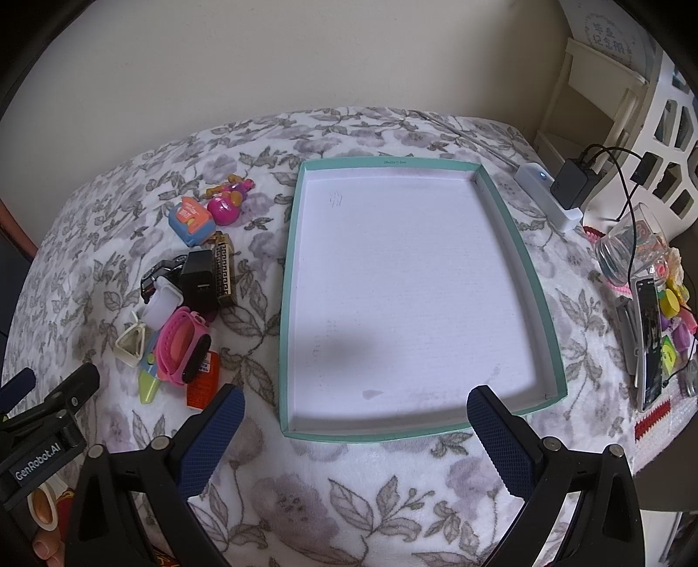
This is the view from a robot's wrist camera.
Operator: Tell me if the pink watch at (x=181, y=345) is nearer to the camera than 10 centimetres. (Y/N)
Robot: N
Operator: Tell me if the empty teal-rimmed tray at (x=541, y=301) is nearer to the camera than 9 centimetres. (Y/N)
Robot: N
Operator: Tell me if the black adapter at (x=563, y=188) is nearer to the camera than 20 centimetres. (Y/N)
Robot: N
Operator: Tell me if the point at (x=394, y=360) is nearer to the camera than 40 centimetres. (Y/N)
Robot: Y
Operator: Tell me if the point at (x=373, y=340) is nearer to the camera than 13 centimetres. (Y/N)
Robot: N
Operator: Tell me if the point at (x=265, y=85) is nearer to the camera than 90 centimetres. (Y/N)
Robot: Y
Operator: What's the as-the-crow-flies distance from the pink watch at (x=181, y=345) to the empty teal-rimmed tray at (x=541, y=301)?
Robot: 33.3 centimetres
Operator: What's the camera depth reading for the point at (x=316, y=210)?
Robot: 28.4 centimetres
